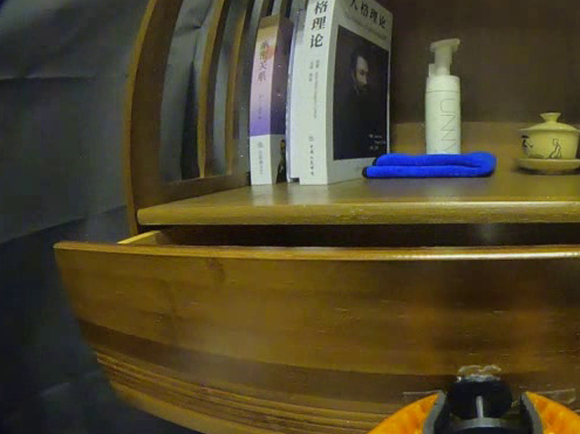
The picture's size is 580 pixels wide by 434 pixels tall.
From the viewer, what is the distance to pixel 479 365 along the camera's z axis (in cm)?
12.8

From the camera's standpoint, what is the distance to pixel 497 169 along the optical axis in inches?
17.59

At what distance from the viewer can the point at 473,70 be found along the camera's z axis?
1.569 feet

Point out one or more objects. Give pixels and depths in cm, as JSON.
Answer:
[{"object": "folded blue cloth", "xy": [429, 165], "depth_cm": 39.3}, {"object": "white pump bottle", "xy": [442, 96], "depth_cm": 40.9}, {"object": "saucer", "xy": [551, 167], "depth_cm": 35.1}, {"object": "countertop stand books", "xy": [326, 84], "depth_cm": 36.9}]

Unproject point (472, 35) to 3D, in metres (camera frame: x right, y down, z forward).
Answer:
(0.235, -0.319, 0.469)

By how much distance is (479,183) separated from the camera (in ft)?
1.000

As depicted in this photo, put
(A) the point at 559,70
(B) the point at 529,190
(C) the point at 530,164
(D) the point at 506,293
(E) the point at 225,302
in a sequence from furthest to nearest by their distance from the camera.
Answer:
(A) the point at 559,70, (C) the point at 530,164, (B) the point at 529,190, (E) the point at 225,302, (D) the point at 506,293

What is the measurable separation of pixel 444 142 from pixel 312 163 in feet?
0.537

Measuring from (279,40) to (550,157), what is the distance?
36.2 centimetres

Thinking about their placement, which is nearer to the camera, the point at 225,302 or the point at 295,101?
the point at 225,302

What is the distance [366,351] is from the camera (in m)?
0.148

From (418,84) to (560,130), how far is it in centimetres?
24.0

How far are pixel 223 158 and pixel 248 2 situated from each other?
214 millimetres

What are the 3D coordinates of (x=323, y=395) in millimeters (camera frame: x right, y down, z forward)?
(8, 93, 163)

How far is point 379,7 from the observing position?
0.433 m

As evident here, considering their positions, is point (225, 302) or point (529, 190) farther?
point (529, 190)

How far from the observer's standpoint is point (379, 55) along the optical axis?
449 millimetres

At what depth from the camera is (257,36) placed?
42.9cm
